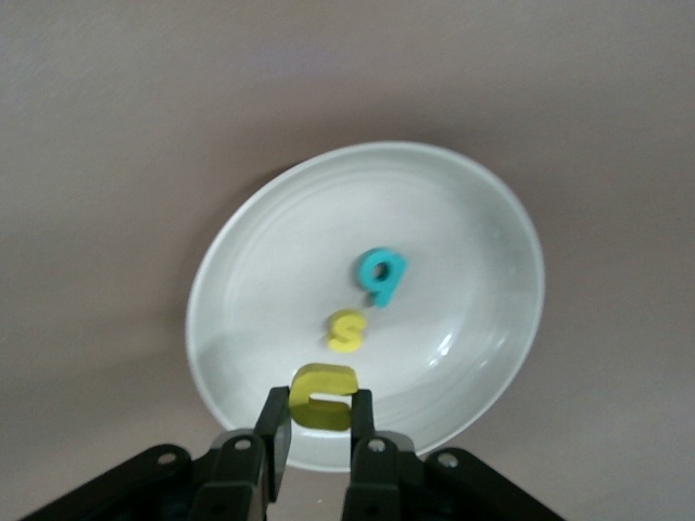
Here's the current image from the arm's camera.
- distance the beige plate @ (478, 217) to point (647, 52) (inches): 5.3
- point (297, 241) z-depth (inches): 8.8
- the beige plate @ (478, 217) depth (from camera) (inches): 9.2
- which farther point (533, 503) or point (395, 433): point (395, 433)
